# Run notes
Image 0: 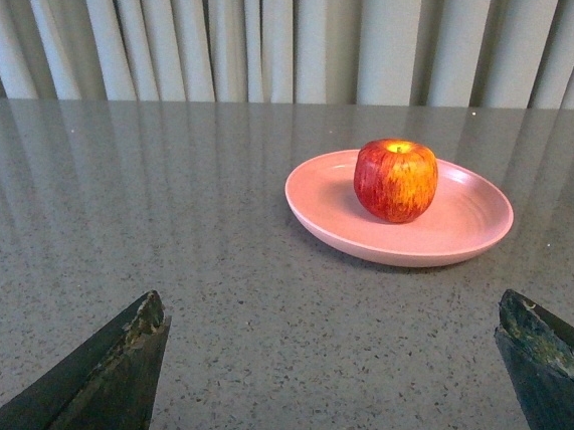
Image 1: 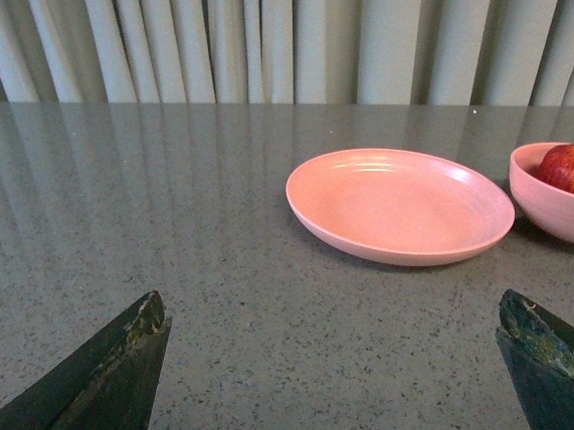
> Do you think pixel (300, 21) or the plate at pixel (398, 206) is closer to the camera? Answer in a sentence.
The plate at pixel (398, 206) is closer to the camera.
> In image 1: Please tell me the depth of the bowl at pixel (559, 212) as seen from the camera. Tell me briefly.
About 29.7 centimetres from the camera.
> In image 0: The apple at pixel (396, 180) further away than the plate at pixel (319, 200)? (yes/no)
No
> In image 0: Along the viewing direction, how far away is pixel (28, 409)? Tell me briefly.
Depth: 6.3 centimetres.
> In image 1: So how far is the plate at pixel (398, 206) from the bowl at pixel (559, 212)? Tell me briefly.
Best guess: 12.7 centimetres.
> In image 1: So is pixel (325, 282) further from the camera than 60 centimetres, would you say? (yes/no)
No
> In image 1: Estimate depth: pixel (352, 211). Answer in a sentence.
It's 36.9 centimetres away.
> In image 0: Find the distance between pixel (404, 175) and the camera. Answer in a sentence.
Pixel (404, 175) sits about 31.6 centimetres away.
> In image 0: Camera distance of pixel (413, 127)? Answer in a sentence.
Its depth is about 61.8 centimetres.
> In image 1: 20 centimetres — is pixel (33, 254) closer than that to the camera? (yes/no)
No
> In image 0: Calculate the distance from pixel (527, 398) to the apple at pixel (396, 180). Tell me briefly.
Straight line: 24.1 centimetres.
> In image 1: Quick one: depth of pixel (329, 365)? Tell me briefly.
Roughly 22.6 centimetres from the viewpoint.
